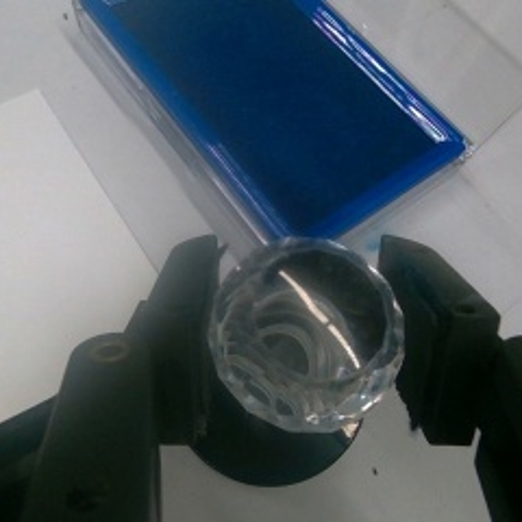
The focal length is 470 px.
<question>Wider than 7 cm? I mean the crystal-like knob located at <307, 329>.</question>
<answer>No</answer>
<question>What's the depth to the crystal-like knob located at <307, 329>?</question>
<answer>8.8 cm</answer>
